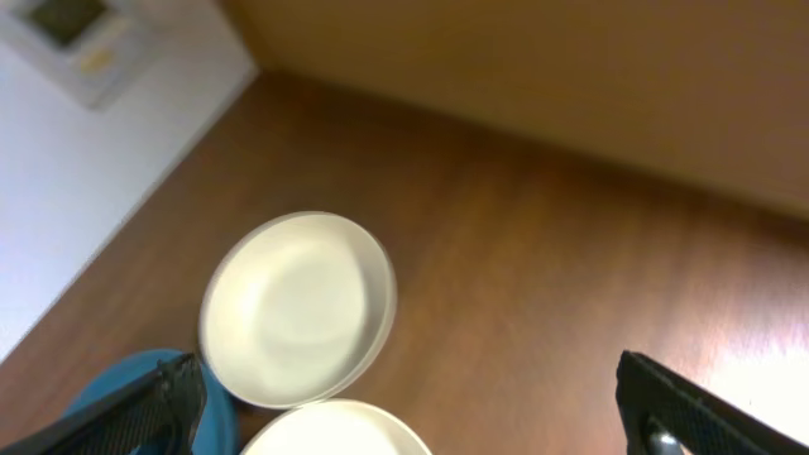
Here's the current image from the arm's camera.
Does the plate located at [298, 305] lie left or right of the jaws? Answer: Hmm, left.
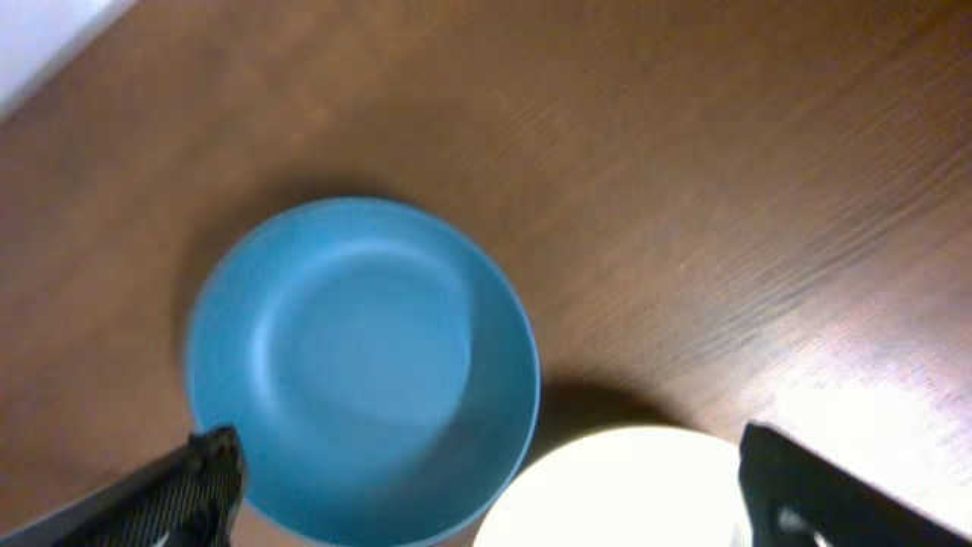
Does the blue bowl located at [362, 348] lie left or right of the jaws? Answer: Hmm, left.
